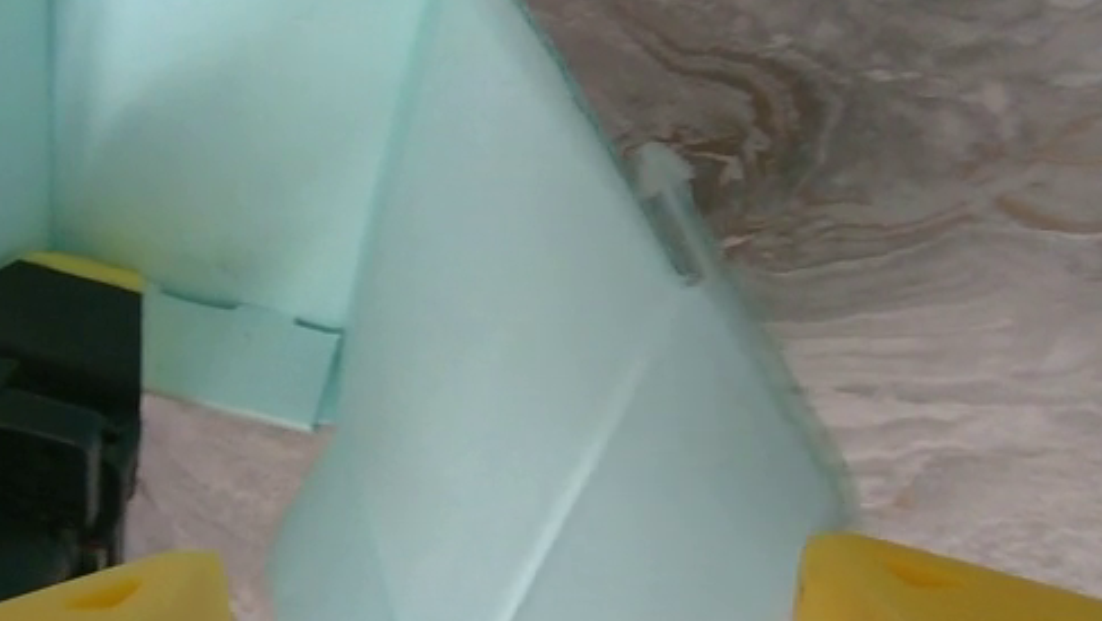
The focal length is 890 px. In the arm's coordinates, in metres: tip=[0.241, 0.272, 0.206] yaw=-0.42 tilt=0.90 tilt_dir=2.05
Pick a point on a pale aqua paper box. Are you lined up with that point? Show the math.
Pale aqua paper box: pixel (265, 91)
Going straight down, the gripper lands at: (1021, 413)
Gap right in the picture: about -0.138 m
Gap up in the picture: about 0.087 m
Picture right, in the arm's axes = (cos(yaw), sin(yaw)) = (cos(-0.42), sin(-0.42)) = (0.913, -0.408)
Picture up, in the arm's axes = (-sin(yaw), cos(yaw)) = (0.408, 0.913)
Move = gap right * picture right + gap up * picture up = -0.138 * (0.913, -0.408) + 0.087 * (0.408, 0.913) = (-0.090, 0.136) m
New position = tip + move = (0.241, 0.272) + (-0.090, 0.136) = (0.151, 0.408) m
Distance to move = sqrt((-0.090)^2 + 0.136^2) = 0.163 m
Lined up (within 0.02 m)? 0.163 >= 0.02, so no
